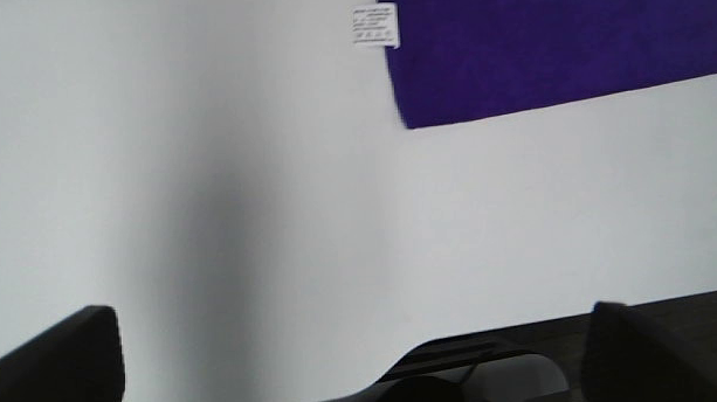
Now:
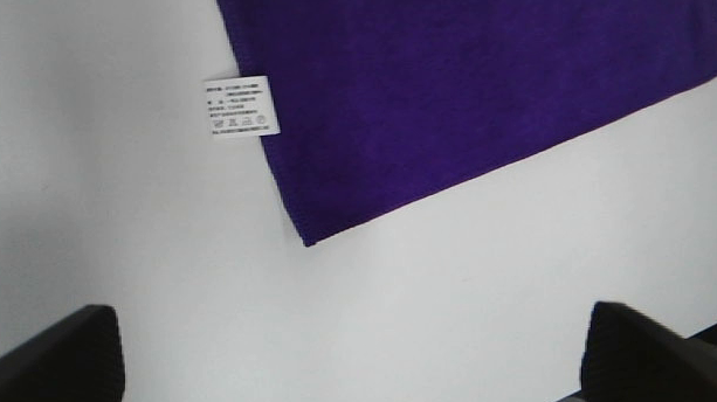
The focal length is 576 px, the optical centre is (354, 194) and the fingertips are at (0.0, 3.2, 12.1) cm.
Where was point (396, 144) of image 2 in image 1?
[482, 70]
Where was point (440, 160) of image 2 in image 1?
[515, 89]
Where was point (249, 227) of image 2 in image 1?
[369, 110]
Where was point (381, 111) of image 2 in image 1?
[474, 44]
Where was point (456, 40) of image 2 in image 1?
[538, 1]
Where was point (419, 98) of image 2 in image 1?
[503, 39]
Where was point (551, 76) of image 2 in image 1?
[612, 40]
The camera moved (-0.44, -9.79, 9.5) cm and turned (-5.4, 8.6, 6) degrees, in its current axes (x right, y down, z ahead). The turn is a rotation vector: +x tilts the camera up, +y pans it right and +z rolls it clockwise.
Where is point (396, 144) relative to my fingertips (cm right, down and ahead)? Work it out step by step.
Same point in image 1: (482, 70)
Lens distortion: small
With the camera's turn undone = (482, 70) rotated by (5.4, -8.6, -6) degrees = (379, 7)
Shift in y = 7 − 144 = -137 px
Pixels from centre = 7 − 194 = -187 px
Depth = (focal length × move down − pixels from centre × move ahead) / shift = (576 × (-9.79) − (-187) × 9.5) / (-137) = (-5639.04 − (-1776.5)) / (-137) = -3862.54 / (-137) = 28.2 cm
Right of the camera = (x − centre x) × depth / focal length = (396 − 354) × 28.2 / 576 = 2.1 cm
Down from the camera = (y − centre y) × depth / focal length = (144 − 194) × 28.2 / 576 = -2.4 cm
From the fingertips = (right, down, depth) − fingertips = (2.1, -2.4, 28.2) − (0.0, 3.2, 12.1) = (2.1, -5.6, 16.1) cm
Between the fingers? no
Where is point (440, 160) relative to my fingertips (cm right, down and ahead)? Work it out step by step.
Same point in image 1: (515, 89)
Lens distortion: small
With the camera's turn undone = (515, 89) rotated by (5.4, -8.6, -6) degrees = (413, 24)
Shift in y = 24 − 160 = -136 px
Pixels from centre = 24 − 194 = -170 px
Depth = (focal length × move down − pixels from centre × move ahead) / shift = (576 × (-9.79) − (-170) × 9.5) / (-136) = (-5639.04 − (-1615)) / (-136) = -4024.04 / (-136) = 29.6 cm
Right of the camera = (x − centre x) × depth / focal length = (440 − 354) × 29.6 / 576 = 4.4 cm
Down from the camera = (y − centre y) × depth / focal length = (160 − 194) × 29.6 / 576 = -1.7 cm
From the fingertips = (right, down, depth) − fingertips = (4.4, -1.7, 29.6) − (0.0, 3.2, 12.1) = (4.4, -4.9, 17.5) cm
Between the fingers? no
